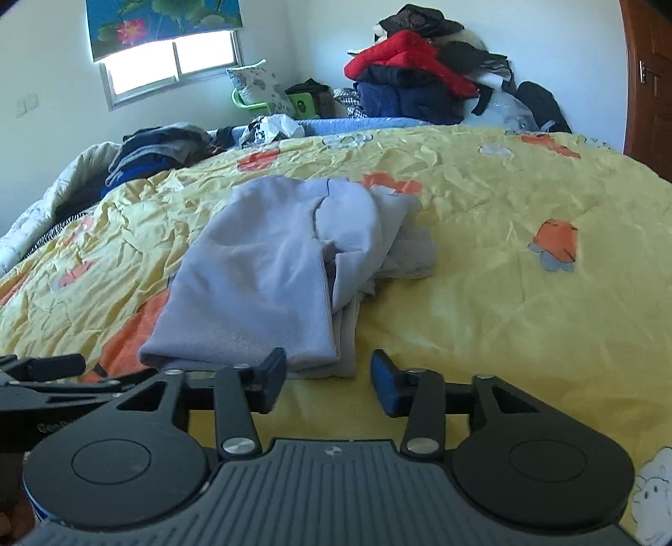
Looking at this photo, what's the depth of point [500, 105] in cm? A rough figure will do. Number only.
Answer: 121
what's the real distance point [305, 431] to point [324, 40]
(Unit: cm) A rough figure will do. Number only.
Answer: 275
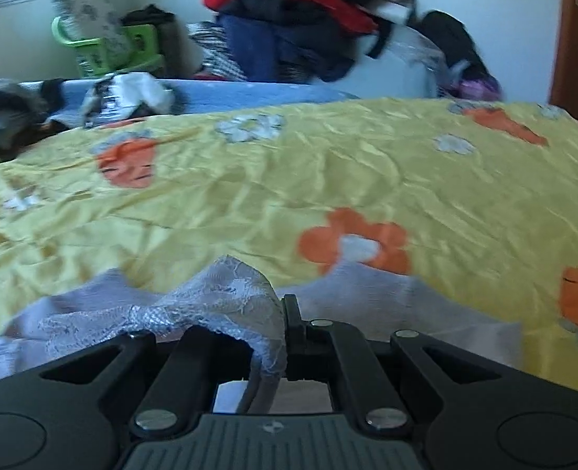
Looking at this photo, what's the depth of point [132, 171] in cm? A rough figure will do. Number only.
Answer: 45
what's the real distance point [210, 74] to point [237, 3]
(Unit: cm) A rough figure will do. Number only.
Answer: 32
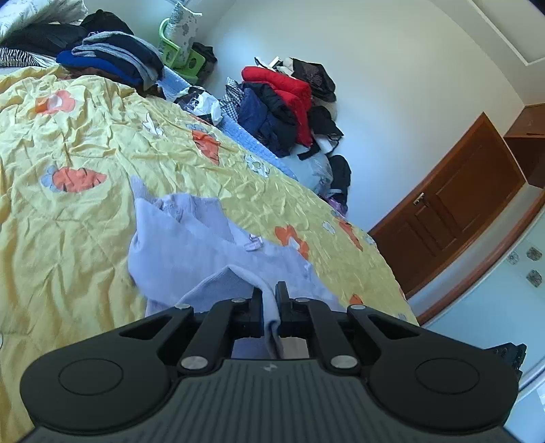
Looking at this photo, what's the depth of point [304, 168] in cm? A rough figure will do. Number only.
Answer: 178
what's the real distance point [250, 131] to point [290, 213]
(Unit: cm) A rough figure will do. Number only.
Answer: 101
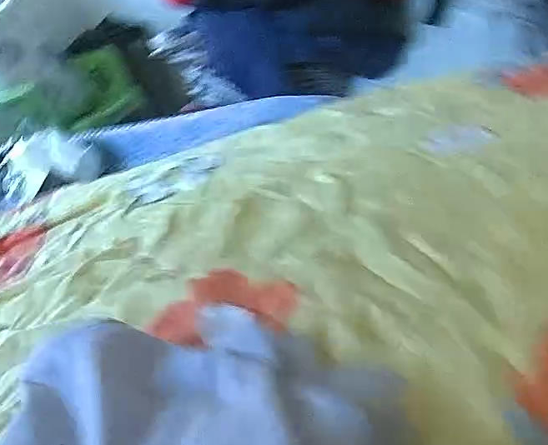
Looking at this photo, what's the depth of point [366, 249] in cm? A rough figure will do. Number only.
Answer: 37
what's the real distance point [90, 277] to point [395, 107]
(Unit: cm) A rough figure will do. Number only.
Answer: 34
